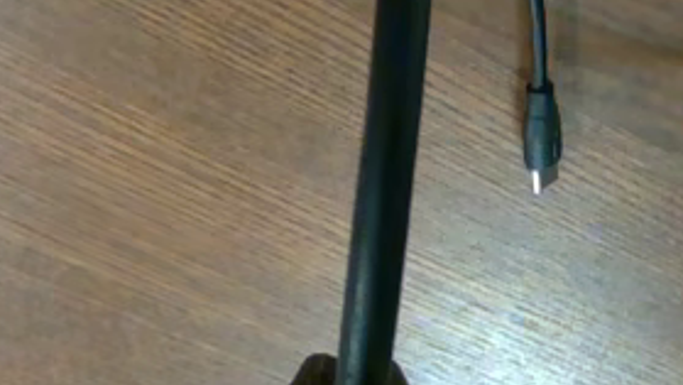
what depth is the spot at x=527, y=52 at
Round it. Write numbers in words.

eighteen centimetres

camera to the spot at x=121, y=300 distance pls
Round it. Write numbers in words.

twenty-two centimetres

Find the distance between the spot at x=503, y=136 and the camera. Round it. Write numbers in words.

nineteen centimetres

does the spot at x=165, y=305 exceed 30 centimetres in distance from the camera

no

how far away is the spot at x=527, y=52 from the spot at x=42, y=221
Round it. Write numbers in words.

thirteen centimetres

